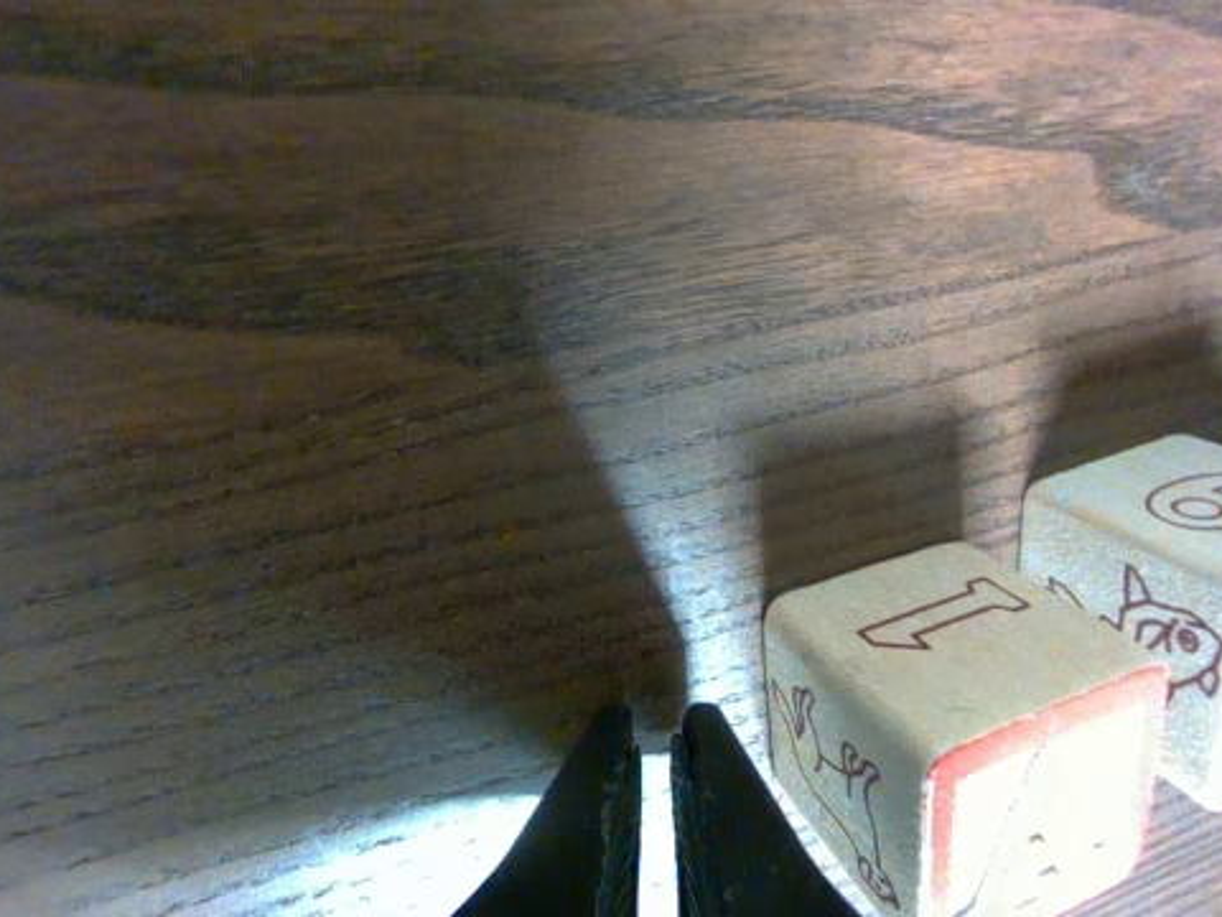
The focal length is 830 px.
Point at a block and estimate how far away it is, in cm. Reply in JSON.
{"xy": [966, 704], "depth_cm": 7.7}
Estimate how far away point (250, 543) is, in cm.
7.4
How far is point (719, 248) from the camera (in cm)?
8.1
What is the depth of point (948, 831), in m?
0.076
